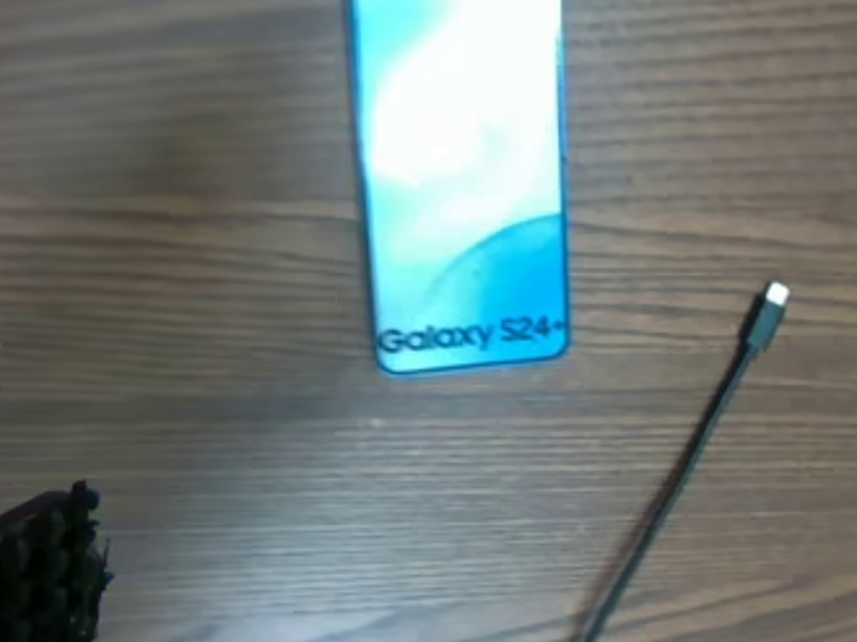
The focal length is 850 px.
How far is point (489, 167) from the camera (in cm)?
31.1
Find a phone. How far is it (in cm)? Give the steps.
Location: (458, 55)
Edges: (359, 157), (564, 146)
Apparent size = √((564 - 359)² + (157 - 146)²) = 205 px
Real size ≈ 7.5 cm
Distance from the camera = focal length × real size / apparent size = 850 × 7.5 / 205 = 31.1 cm
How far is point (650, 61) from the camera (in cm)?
32.6
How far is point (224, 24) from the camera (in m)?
0.293
